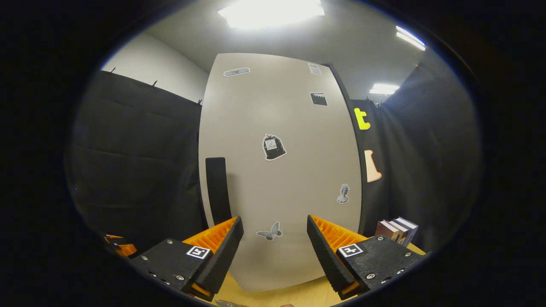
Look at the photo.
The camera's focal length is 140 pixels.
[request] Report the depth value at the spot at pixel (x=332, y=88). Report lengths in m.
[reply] 0.308 m
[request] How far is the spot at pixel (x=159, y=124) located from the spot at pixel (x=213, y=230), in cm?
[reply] 94.1 cm
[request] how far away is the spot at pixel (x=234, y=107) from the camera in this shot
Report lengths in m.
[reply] 0.242 m
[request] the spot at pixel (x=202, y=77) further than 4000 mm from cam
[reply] no
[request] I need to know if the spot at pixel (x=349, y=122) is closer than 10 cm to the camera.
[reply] no
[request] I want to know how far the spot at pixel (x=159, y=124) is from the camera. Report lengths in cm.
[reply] 63.9 cm
